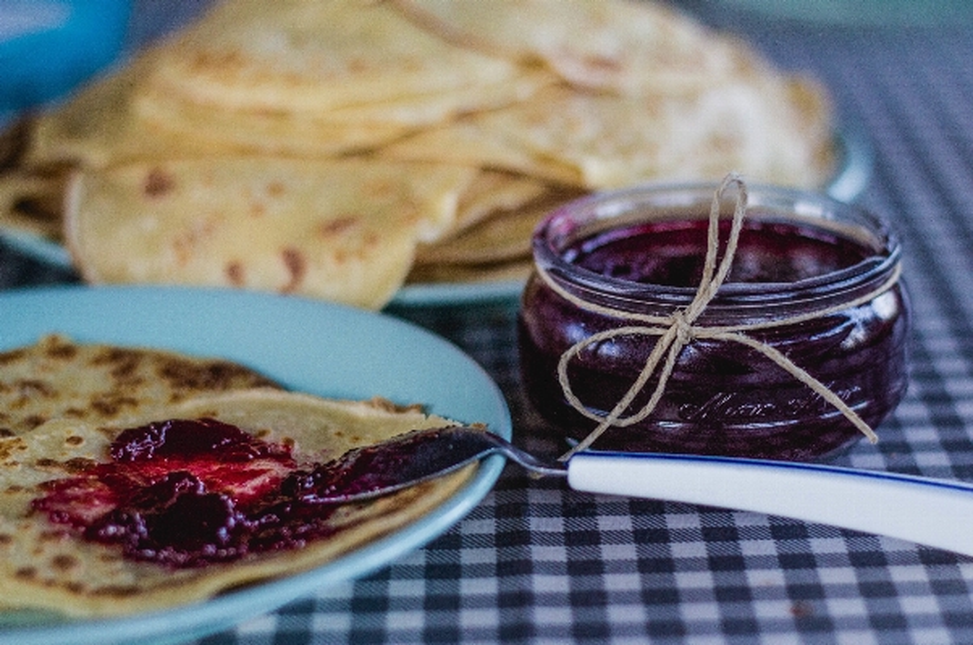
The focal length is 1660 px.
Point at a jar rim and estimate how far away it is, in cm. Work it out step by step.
Pixel: (700, 196)
Edges: (535, 238), (901, 248)
Apparent span = sqrt((901 - 535)**2 + (248 - 238)**2) = 366 px
True span ~ 8.4 cm
Depth = focal length * true span / apparent span = 1660 * 8.4 / 366 = 38.1 cm
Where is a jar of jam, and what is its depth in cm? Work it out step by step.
Pixel: (762, 301)
Edges: (519, 314), (907, 330)
Apparent span = sqrt((907 - 519)**2 + (330 - 314)**2) = 388 px
True span ~ 8.3 cm
Depth = focal length * true span / apparent span = 1660 * 8.3 / 388 = 35.5 cm
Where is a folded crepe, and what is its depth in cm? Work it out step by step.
Pixel: (261, 222)
Edges: (67, 225), (454, 219)
Apparent span = sqrt((454 - 67)**2 + (225 - 219)**2) = 387 px
True span ~ 10.9 cm
Depth = focal length * true span / apparent span = 1660 * 10.9 / 387 = 46.8 cm
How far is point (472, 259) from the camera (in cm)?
46.1
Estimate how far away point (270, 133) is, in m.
0.481
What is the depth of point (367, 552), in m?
0.319
